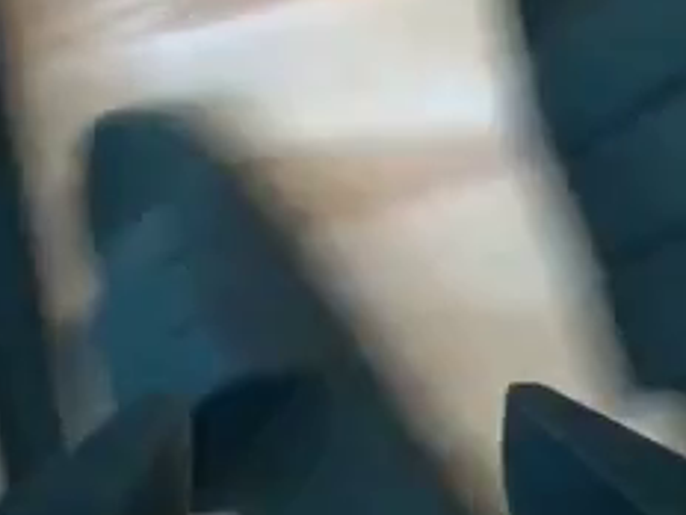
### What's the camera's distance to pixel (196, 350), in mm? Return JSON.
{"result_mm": 277}

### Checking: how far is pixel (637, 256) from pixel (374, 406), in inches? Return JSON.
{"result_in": 5.0}

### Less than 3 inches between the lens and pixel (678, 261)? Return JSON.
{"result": false}

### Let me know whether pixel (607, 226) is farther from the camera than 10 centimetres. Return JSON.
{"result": true}

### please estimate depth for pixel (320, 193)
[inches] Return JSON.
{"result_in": 12.2}

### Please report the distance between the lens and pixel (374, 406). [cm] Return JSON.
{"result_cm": 29.1}

